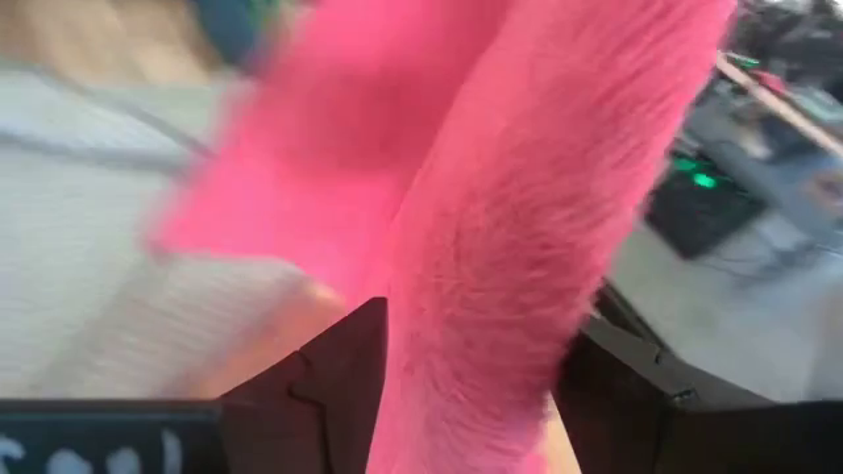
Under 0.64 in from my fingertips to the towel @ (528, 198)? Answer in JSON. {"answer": false}
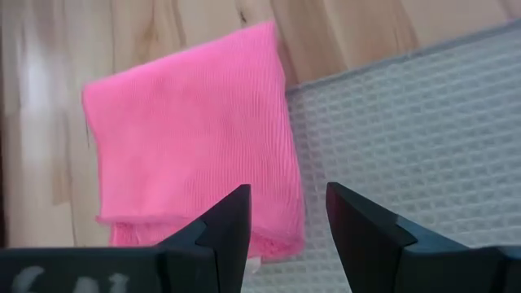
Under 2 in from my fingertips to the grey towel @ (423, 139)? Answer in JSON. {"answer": false}
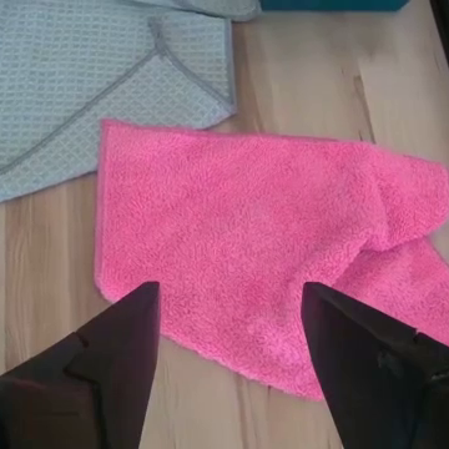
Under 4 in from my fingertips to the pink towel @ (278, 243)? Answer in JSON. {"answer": false}
